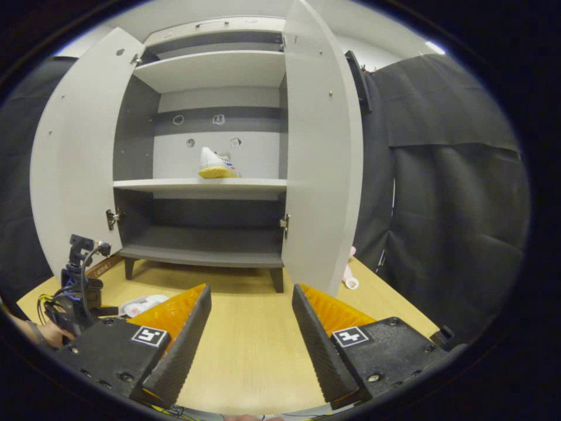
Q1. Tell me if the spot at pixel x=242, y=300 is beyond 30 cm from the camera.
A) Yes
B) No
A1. A) Yes

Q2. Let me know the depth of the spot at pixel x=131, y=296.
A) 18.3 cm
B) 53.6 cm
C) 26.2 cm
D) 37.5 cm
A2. D) 37.5 cm

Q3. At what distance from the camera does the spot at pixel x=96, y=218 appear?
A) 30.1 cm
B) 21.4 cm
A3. A) 30.1 cm

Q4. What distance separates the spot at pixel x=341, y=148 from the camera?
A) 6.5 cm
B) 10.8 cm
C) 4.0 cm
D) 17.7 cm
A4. D) 17.7 cm

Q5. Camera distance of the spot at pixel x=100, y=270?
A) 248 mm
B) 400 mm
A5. B) 400 mm

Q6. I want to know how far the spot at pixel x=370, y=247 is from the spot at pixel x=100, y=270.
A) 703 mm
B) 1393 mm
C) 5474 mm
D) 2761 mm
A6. B) 1393 mm

